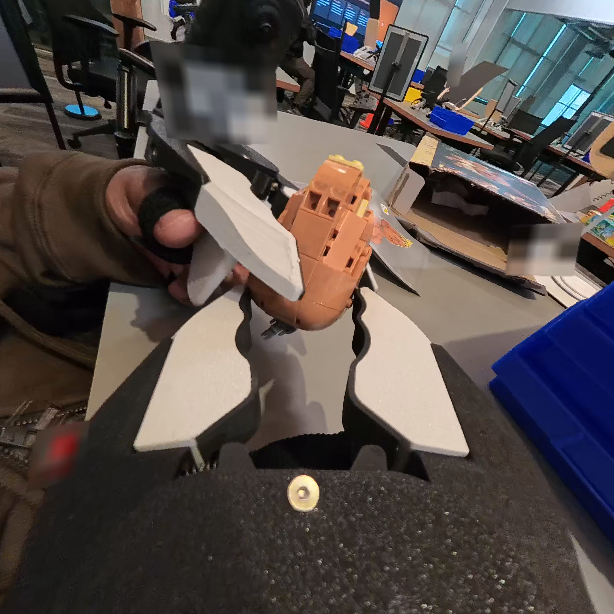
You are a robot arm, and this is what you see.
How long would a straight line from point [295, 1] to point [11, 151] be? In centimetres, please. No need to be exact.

236 centimetres.

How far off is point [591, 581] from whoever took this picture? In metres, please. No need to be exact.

0.17 metres.

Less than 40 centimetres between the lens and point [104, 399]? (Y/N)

Y.

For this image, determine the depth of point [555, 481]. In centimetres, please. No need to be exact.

20 centimetres.

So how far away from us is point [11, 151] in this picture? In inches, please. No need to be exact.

61 inches.

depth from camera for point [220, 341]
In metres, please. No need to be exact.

0.09 metres.

